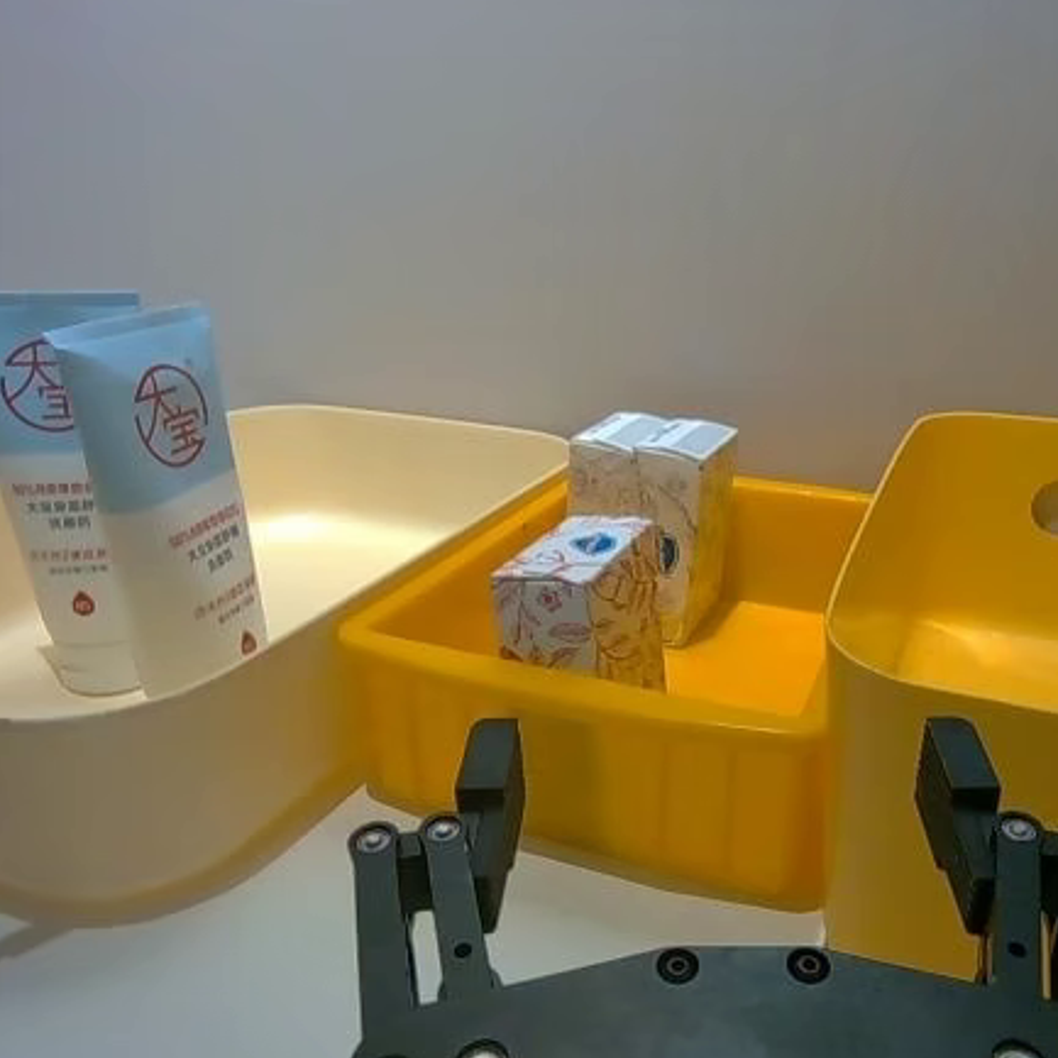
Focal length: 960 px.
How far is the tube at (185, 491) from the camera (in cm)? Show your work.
Physical size ≈ 5.2 cm
Edge pixels: (100, 515), (234, 478)
Size in pixels = √((234 - 100)² + (515 - 478)²) = 139 px
Depth = focal length · physical size / size in pixels = 960 · 5.2 / 139 = 35.9 cm
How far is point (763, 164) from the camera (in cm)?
47.7
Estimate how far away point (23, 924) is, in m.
0.31
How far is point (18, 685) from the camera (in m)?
0.45
